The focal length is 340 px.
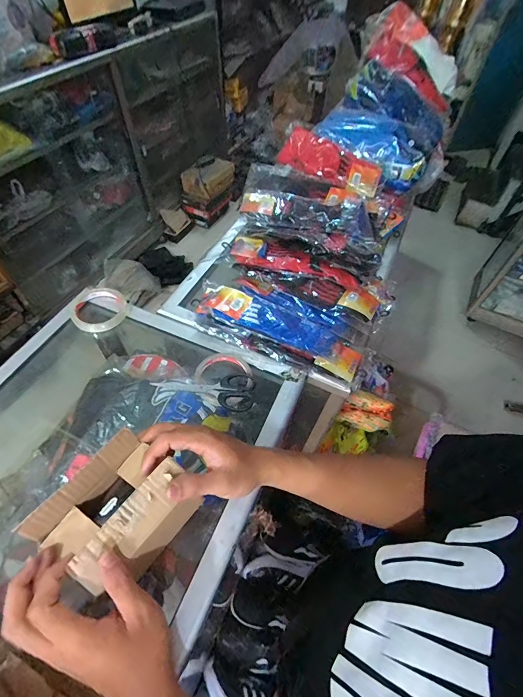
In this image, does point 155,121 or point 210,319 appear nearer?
point 210,319

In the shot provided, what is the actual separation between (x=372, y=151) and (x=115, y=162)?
1538 mm

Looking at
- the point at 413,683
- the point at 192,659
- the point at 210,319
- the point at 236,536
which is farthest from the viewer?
the point at 192,659

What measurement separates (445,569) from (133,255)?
86.15 inches

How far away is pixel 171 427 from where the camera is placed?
15.59 inches

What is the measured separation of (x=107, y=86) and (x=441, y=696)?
2108 millimetres

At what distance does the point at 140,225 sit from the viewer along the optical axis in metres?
2.09

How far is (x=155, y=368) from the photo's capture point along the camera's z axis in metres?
0.65

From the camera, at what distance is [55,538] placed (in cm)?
33.3

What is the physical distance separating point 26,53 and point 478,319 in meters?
2.42

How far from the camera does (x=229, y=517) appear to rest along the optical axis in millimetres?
423

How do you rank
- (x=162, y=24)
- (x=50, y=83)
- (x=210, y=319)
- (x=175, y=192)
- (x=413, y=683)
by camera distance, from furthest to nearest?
(x=175, y=192) > (x=162, y=24) > (x=50, y=83) > (x=210, y=319) > (x=413, y=683)

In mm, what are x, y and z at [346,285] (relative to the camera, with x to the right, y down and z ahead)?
(157, -116, 630)

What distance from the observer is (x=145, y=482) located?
0.35m

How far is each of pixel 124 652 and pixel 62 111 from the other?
1895mm

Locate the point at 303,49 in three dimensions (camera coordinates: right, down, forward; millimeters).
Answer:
(262, -1884, 2147)

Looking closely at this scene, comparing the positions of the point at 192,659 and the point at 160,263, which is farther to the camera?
the point at 160,263

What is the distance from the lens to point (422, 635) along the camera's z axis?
249 millimetres

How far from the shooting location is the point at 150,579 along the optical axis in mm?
506

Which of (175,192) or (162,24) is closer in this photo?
(162,24)

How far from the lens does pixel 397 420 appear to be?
5.462ft

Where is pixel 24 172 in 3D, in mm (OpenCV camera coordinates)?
(-998, -741, 1441)

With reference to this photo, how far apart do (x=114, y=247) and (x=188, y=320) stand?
5.414 ft
